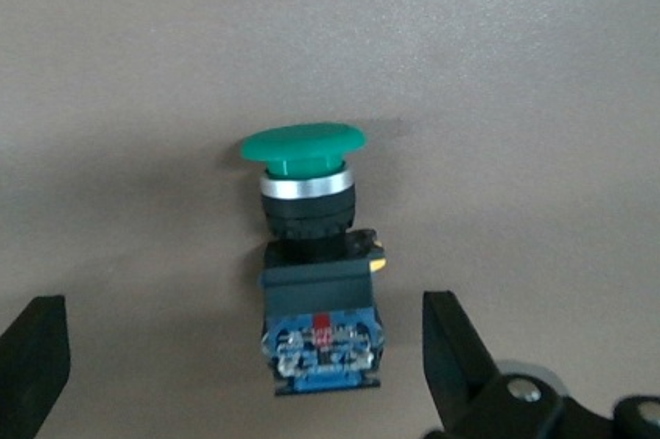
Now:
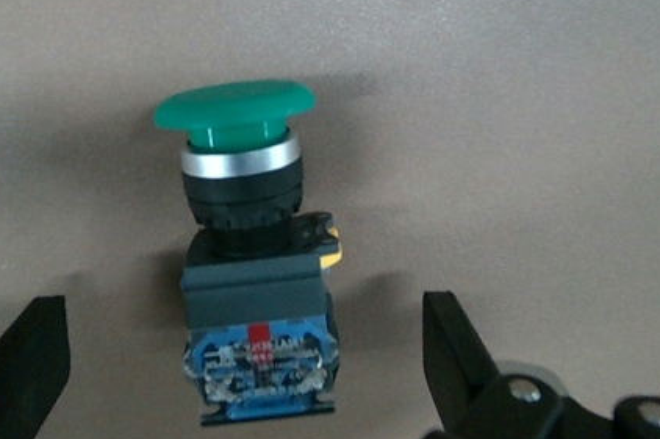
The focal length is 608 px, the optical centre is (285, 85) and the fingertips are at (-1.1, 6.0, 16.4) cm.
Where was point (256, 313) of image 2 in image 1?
[319, 305]
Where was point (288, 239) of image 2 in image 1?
[344, 248]
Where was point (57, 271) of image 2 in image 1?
[154, 272]
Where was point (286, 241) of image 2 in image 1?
[343, 250]
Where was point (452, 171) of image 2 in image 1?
[473, 197]
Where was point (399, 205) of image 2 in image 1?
[430, 224]
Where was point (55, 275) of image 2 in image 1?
[152, 276]
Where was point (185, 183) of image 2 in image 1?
[263, 202]
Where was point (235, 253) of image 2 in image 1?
[303, 258]
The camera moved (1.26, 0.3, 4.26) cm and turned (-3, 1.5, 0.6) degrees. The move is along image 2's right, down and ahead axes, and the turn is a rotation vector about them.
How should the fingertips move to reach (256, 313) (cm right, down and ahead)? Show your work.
Same point in image 1: (319, 305)
Lens distortion: small
Without the rotation = (319, 305) rotated by (3, -1.5, -0.6) degrees = (305, 269)
Parallax in x = 305 − 256 = 49 px
Pixels from centre = 305 − 285 = 20 px
Depth = (focal length × move right − pixels from centre × move ahead) ÷ parallax = (608 × 1.26 − 20 × 4.26) ÷ 49 = (766.08 − 85.2) ÷ 49 = 680.88 ÷ 49 = 13.9 cm
Right of the camera = (x − centre x) × depth ÷ focal length = (256 − 285) × 13.9 ÷ 608 = -0.7 cm
Down from the camera = (y − centre y) × depth ÷ focal length = (313 − 85) × 13.9 ÷ 608 = 5.2 cm
From the fingertips = (right, down, depth) − fingertips = (-0.7, 5.2, 13.9) − (-1.1, 6.0, 16.4) = (0.4, -0.8, -2.5) cm
If I closed now, would that point be between the fingertips? yes
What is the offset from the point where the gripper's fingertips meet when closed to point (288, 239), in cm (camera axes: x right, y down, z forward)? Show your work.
Same point in image 1: (344, 248)
Lens distortion: small
Without the rotation = (344, 248) rotated by (3, -1.5, -0.6) degrees = (329, 213)
Parallax in x = 329 − 288 = 41 px
Pixels from centre = 329 − 285 = 44 px
Depth = (focal length × move right − pixels from centre × move ahead) ÷ parallax = (608 × 1.26 − 44 × 4.26) ÷ 41 = (766.08 − 187.44) ÷ 41 = 578.64 ÷ 41 = 14.1 cm
Right of the camera = (x − centre x) × depth ÷ focal length = (288 − 285) × 14.1 ÷ 608 = 0.1 cm
Down from the camera = (y − centre y) × depth ÷ focal length = (239 − 85) × 14.1 ÷ 608 = 3.6 cm
From the fingertips = (right, down, depth) − fingertips = (0.1, 3.6, 14.1) − (-1.1, 6.0, 16.4) = (1.2, -2.4, -2.3) cm
If I closed now, would that point be between the fingertips? no
